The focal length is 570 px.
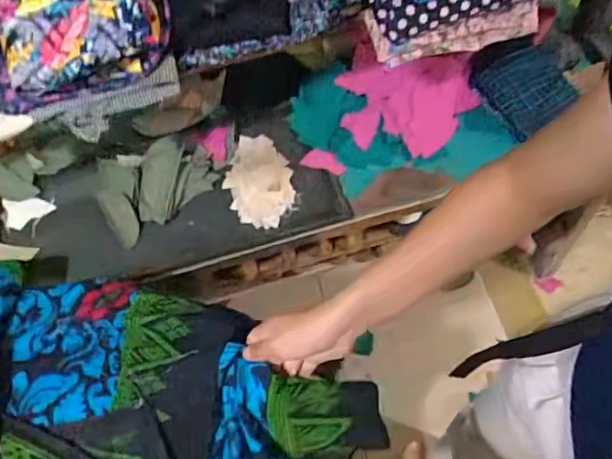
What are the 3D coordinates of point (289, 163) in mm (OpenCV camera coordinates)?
(-25, -103, 876)

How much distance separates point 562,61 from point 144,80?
0.710 metres

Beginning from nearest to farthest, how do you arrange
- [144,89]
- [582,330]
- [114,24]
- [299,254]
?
[582,330] < [114,24] < [144,89] < [299,254]

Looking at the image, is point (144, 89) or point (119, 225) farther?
point (119, 225)

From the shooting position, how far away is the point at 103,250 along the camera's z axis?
2.693ft

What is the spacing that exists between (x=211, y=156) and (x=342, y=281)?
0.577m

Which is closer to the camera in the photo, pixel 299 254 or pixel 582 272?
pixel 299 254

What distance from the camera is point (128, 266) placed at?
80.4 cm

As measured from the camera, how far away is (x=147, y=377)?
0.571 m

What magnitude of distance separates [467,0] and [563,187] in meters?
0.291

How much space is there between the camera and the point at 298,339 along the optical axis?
1.644ft

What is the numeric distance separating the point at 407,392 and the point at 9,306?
38.69 inches

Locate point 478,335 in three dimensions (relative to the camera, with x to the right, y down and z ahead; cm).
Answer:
(43.2, 26.4, 141.3)

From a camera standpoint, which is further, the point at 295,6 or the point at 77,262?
the point at 77,262

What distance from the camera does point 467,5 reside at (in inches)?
25.03

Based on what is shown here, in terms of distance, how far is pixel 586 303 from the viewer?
1380mm

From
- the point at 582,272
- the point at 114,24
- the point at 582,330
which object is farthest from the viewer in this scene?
the point at 582,272

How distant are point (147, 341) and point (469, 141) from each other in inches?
22.64

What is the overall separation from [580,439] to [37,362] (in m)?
0.568

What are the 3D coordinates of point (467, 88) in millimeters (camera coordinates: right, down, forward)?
(263, -230, 919)

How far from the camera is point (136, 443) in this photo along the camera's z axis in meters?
0.580

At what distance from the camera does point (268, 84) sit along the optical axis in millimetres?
987

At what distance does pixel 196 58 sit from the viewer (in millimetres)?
635
